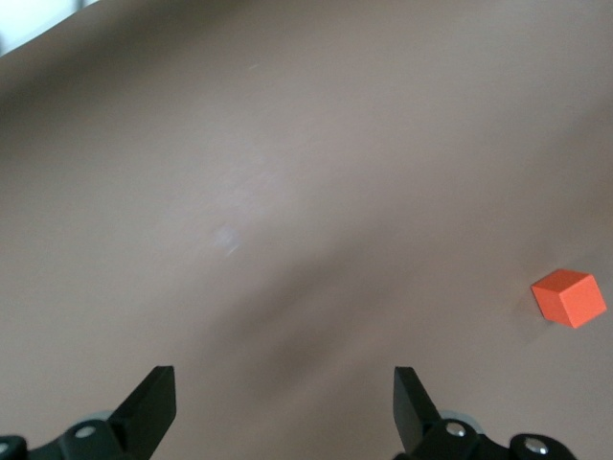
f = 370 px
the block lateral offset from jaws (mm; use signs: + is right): 319
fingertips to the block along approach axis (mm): 271
